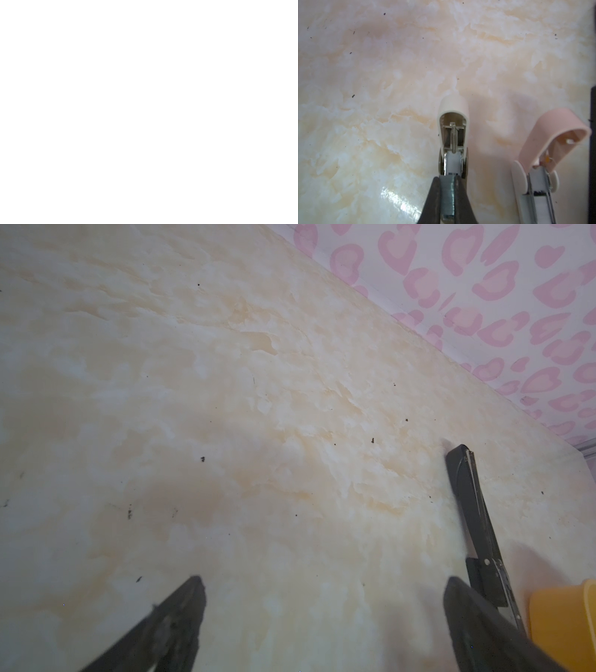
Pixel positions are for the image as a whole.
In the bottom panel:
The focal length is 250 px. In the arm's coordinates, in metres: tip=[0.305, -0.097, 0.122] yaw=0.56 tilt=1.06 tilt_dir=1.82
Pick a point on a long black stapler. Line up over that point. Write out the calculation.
Long black stapler: pixel (473, 510)
Spot straight below the gripper: (243, 596)
Offset right in the image ~ 0.266 m
Offset up in the image ~ 0.086 m
Image right, in the arm's axes = (cos(yaw), sin(yaw)) = (cos(0.56), sin(0.56)) = (0.847, 0.531)
Image up, in the arm's axes = (-sin(yaw), cos(yaw)) = (-0.531, 0.847)
Move = offset right * image right + offset up * image up = 0.266 * (0.847, 0.531) + 0.086 * (-0.531, 0.847) = (0.180, 0.214) m
Goal = tip + move = (0.305, -0.097) + (0.180, 0.214) = (0.485, 0.117) m
Length of the move = sqrt(0.180**2 + 0.214**2) = 0.280 m
Already lined up (within 0.02 m)? 0.280 >= 0.02, so no
